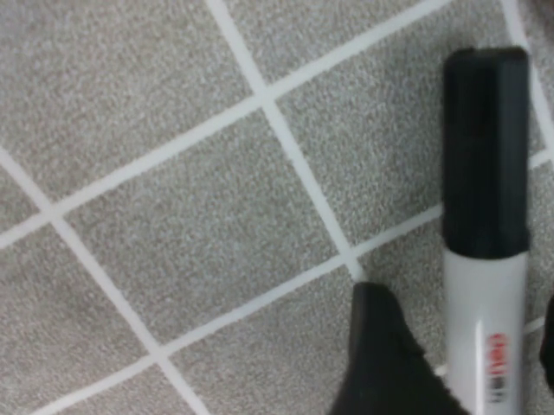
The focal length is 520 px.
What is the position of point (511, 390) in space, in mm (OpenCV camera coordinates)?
(52, 38, 114)

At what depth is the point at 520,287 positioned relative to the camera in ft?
0.352

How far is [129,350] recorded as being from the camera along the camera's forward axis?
11.8 centimetres

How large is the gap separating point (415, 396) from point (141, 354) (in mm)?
71

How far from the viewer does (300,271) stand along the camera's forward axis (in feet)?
0.377

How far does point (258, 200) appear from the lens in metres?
0.109

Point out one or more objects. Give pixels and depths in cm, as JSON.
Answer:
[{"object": "pen", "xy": [486, 251], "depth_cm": 10.3}]

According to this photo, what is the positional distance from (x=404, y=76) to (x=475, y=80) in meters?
0.013

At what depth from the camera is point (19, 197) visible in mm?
104

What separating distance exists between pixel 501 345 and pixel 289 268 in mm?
47

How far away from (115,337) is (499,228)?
3.28 inches

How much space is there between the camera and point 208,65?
9.9cm

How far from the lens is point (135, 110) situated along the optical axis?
101 mm

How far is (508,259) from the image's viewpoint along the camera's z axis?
10.4 centimetres

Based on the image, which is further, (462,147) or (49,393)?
(49,393)

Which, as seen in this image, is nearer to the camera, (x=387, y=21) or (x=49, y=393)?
(x=387, y=21)

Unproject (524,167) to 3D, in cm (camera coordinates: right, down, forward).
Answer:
(4.7, -0.9, 10.0)
